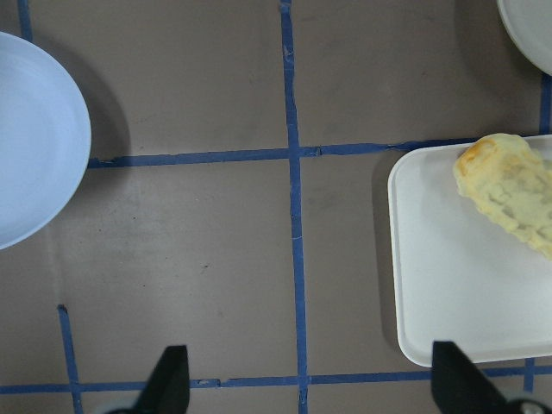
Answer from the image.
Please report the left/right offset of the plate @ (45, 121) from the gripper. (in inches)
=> left: 9.4in
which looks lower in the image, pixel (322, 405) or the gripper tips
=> pixel (322, 405)
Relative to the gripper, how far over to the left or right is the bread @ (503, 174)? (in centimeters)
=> right: 17.9cm
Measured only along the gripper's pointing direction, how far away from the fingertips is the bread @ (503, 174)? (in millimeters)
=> approx. 184mm
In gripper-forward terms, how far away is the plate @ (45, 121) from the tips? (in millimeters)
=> approx. 238mm
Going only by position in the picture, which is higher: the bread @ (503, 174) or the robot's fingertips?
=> the bread @ (503, 174)
